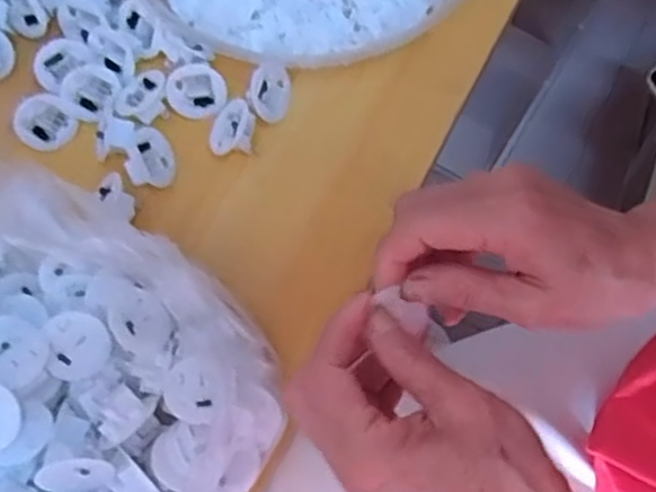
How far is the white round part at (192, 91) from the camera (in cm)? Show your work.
Opposite edges: (165, 91), (227, 91)
Physical size ~ 3.6 cm
Apparent size = 227 - 165 = 62 px
Focal length ~ 760 px
Depth = focal length * physical size / apparent size = 760 * 3.6 / 62 = 44.1 cm
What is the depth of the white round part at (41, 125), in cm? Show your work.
Opposite edges: (12, 122), (79, 122)
Physical size ~ 3.8 cm
Apparent size = 79 - 12 = 67 px
Depth = focal length * physical size / apparent size = 760 * 3.8 / 67 = 43.1 cm
